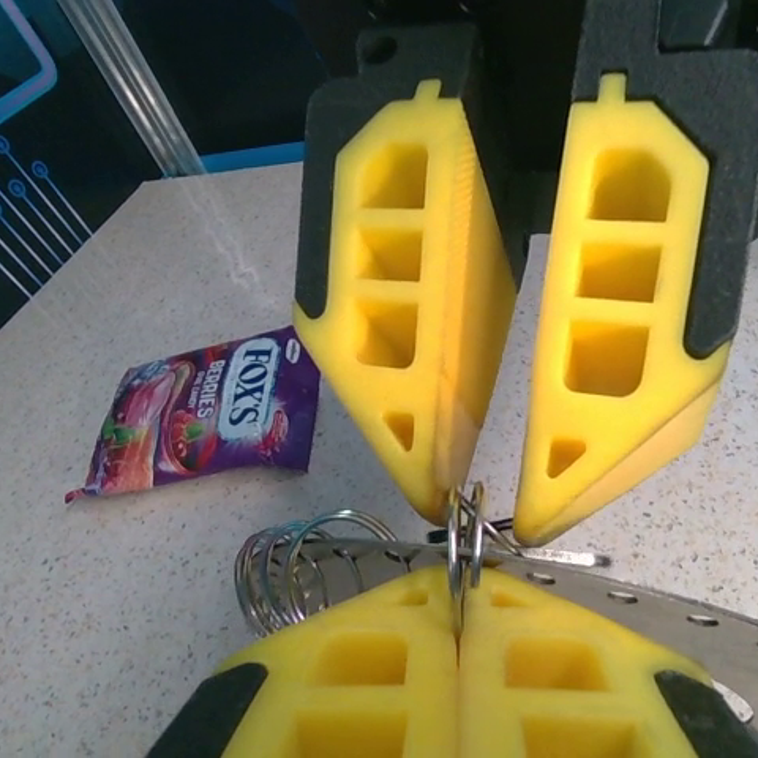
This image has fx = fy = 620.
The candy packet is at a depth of forty-one centimetres.
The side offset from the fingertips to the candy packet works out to seventeen centimetres to the left.
